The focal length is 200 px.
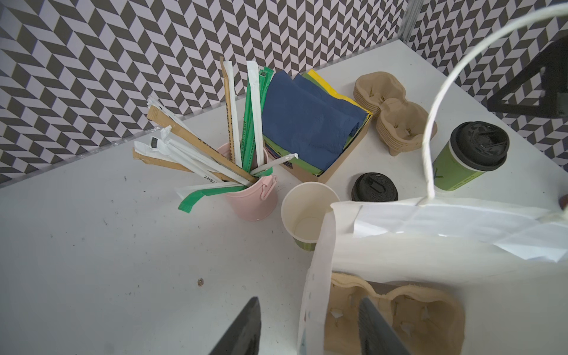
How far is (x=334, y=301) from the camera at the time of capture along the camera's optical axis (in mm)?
298

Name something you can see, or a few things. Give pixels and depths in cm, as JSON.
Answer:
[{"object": "carrier", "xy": [399, 316], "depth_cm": 29.2}]

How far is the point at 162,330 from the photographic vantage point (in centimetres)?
31.1

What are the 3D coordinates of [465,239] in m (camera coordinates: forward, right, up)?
(0.161, 0.132, -0.037)

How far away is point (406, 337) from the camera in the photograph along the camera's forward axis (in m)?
0.283

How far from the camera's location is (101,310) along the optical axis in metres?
0.322

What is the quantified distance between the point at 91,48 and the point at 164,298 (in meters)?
0.434

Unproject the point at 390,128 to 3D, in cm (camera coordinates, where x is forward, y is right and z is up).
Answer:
(42.2, 19.0, 12.4)

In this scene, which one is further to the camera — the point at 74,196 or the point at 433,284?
the point at 74,196

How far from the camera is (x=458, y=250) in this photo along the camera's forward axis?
179 mm

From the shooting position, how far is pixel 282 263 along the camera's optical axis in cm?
35.5

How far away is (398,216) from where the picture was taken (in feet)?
0.455

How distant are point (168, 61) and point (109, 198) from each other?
0.296m

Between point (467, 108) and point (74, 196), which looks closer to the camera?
point (74, 196)

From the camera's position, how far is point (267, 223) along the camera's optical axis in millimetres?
388

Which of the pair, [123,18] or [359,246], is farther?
[123,18]

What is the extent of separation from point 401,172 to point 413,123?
0.114m

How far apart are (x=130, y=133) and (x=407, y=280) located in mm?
649
